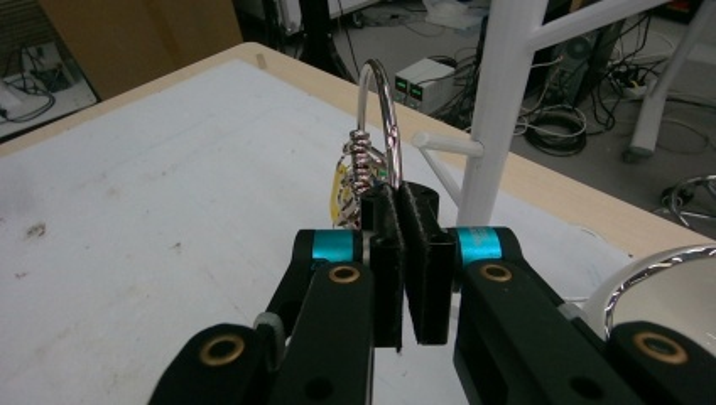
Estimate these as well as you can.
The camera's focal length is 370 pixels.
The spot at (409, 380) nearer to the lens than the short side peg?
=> no
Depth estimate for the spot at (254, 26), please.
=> About 210.3cm from the camera.
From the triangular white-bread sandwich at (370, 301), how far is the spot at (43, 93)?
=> I don't see the triangular white-bread sandwich anywhere in the frame.
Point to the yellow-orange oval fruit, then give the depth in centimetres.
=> There isn't a yellow-orange oval fruit in this view.
